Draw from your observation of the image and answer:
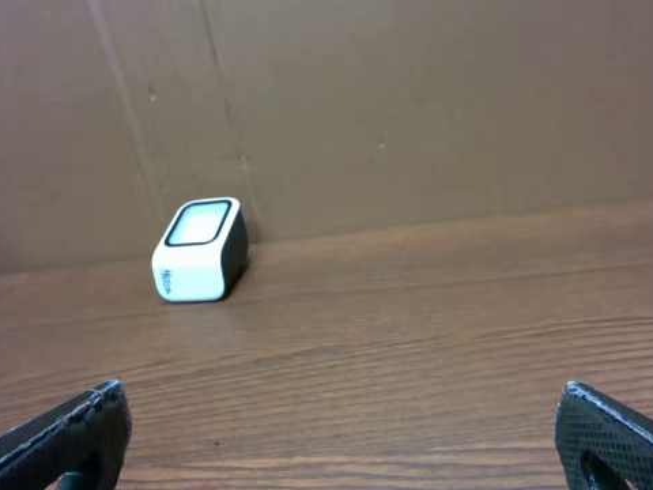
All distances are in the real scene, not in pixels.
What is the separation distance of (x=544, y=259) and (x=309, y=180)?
31.9 centimetres

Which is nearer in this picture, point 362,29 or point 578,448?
point 578,448

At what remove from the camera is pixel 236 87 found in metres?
0.578

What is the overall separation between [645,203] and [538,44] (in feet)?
0.824

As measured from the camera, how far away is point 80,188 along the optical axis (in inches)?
26.01

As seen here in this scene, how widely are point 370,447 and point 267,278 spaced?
29.0 centimetres

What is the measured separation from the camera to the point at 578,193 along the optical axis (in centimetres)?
59.0

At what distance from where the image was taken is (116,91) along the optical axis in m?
0.595

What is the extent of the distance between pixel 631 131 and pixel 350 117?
363 mm

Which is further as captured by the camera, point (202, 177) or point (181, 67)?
point (202, 177)

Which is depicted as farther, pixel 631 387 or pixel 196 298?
pixel 196 298

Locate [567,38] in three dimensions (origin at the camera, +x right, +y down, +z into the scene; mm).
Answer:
(289, -246, 513)

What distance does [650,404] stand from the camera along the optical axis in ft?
0.950

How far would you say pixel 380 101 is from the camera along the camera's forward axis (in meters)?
0.566

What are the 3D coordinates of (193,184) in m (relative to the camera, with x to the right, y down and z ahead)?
(-0.190, -0.087, 0.640)

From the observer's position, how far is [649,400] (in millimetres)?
293

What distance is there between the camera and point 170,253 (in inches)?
20.49
